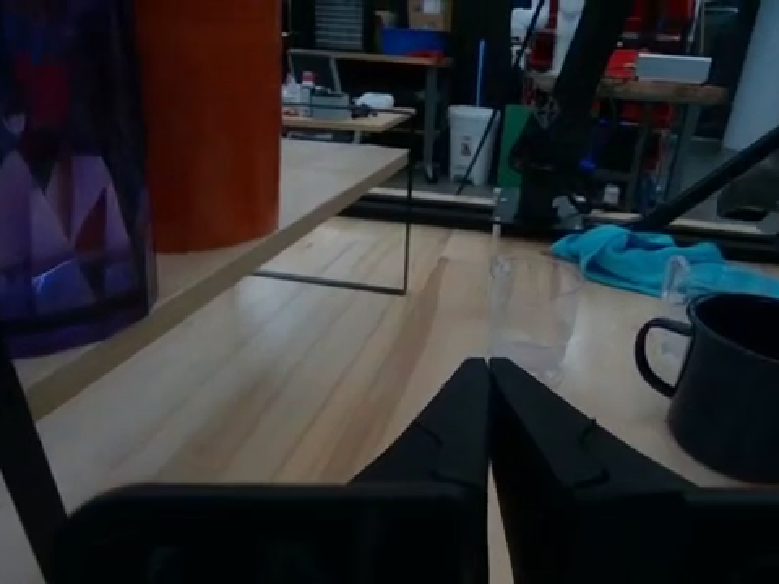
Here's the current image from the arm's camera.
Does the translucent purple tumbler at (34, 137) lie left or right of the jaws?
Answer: Left.
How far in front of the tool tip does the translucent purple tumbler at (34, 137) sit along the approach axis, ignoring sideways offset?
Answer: Around 41 mm.
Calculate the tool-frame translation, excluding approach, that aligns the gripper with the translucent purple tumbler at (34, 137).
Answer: 115 mm left; 48 mm up.
